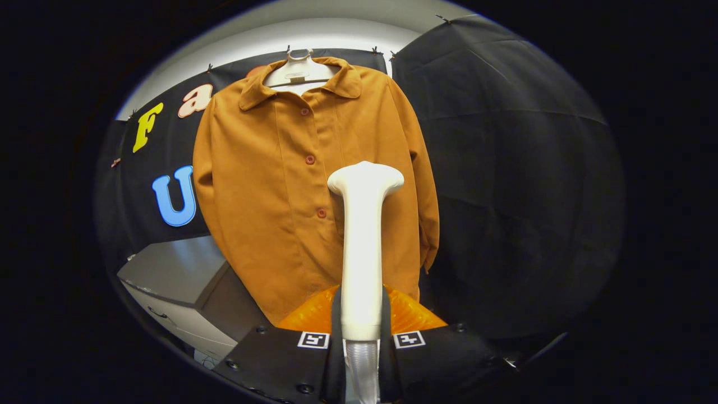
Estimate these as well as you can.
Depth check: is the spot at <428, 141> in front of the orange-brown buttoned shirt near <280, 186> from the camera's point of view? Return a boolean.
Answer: False
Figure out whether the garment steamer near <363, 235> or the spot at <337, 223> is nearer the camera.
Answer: The garment steamer near <363, 235> is closer.
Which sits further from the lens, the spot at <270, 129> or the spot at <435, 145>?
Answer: The more distant is the spot at <435, 145>.
